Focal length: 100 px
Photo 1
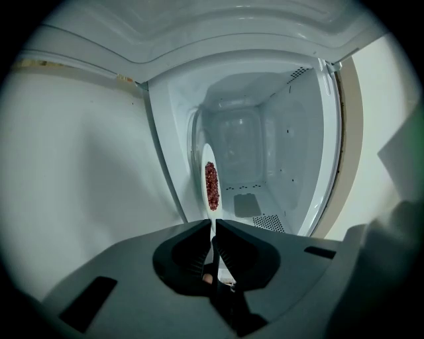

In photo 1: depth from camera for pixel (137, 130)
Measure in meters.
0.099m

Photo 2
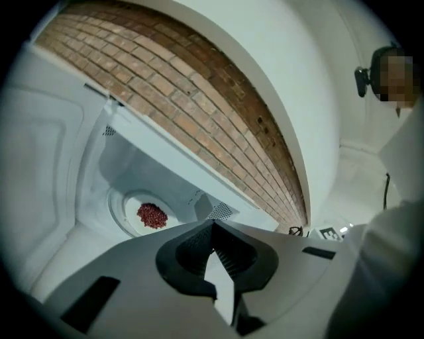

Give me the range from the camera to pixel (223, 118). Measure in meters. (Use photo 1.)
0.307m

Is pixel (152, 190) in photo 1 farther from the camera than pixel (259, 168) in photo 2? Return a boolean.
false

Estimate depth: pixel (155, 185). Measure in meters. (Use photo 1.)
0.119m

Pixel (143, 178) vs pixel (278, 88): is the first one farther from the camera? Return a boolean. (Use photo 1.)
false

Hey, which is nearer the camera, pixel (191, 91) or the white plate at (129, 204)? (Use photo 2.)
the white plate at (129, 204)

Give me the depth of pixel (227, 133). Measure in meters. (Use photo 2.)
0.449m

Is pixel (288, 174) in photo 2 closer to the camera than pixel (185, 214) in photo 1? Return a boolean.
false

